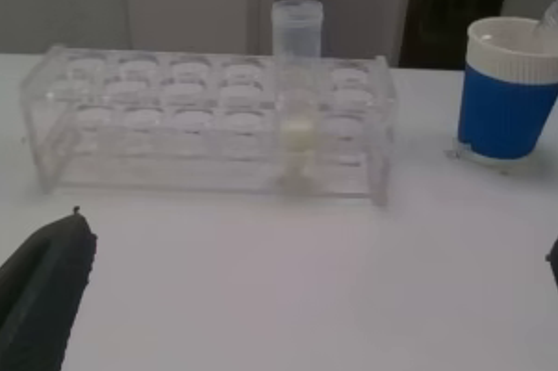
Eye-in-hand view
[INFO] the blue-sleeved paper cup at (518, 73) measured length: 0.107 metres.
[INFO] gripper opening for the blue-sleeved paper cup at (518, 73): 0.064 metres.
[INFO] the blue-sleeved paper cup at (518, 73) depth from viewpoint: 0.405 metres.
